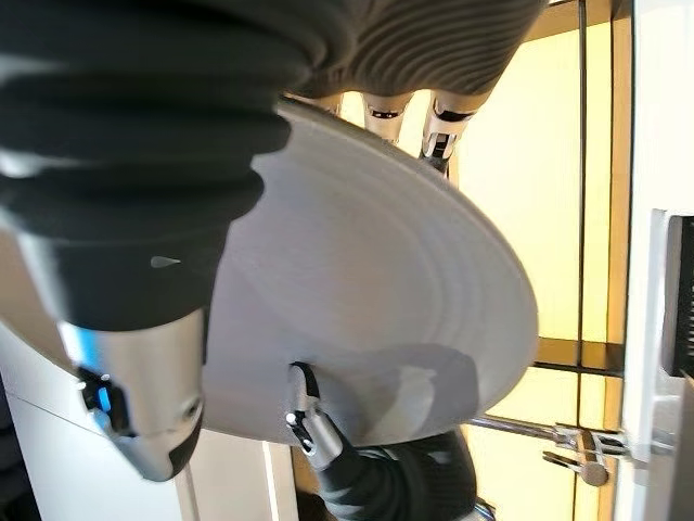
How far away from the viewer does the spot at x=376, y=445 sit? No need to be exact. 9 in.
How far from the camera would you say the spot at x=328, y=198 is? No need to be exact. 4 in.
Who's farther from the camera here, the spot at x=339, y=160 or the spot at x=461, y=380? The spot at x=461, y=380.
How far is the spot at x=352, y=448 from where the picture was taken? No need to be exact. 8 in.
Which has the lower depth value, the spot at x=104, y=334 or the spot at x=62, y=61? The spot at x=62, y=61.
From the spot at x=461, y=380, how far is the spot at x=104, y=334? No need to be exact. 6 in.
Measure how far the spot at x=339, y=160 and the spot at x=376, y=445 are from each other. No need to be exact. 8 in.
